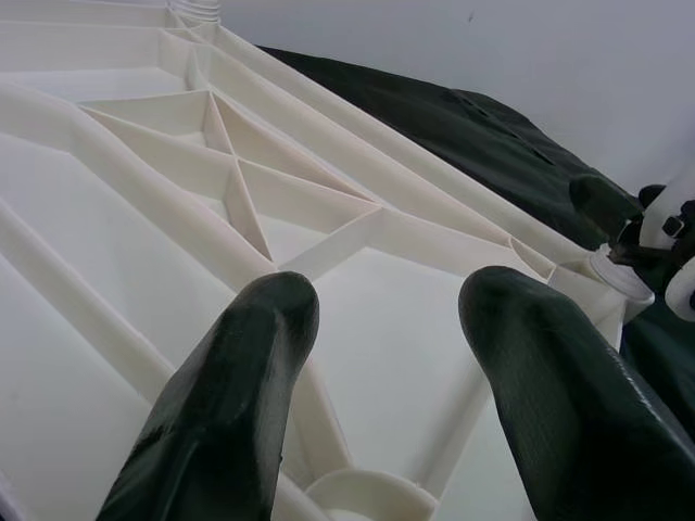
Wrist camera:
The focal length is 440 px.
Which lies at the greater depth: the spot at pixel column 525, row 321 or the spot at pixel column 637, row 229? The spot at pixel column 637, row 229
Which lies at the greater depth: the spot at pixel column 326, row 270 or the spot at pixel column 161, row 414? The spot at pixel column 326, row 270
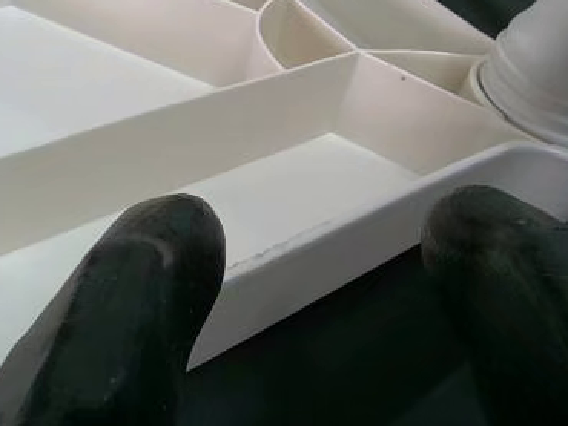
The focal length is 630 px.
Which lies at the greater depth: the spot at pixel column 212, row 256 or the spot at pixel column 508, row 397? The spot at pixel column 212, row 256
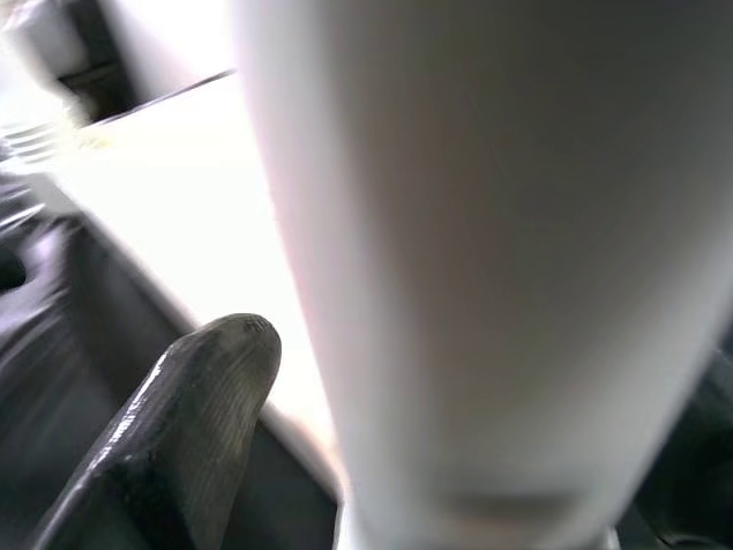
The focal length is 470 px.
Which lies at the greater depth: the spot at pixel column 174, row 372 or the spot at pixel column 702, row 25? The spot at pixel column 174, row 372
